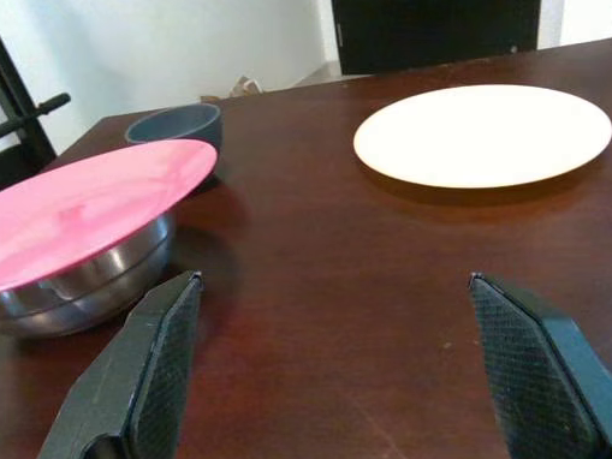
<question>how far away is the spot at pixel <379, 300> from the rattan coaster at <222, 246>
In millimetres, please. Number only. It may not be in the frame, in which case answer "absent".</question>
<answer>absent</answer>
<question>hey which is further back, the spot at pixel <595, 300> or the spot at pixel <358, 147></question>
<answer>spot at pixel <358, 147></answer>
<question>Point to a metal bowl, then give the depth in millimetres. It may not be in the frame, in which case answer "absent".</question>
<answer><79, 285>, 263 millimetres</answer>
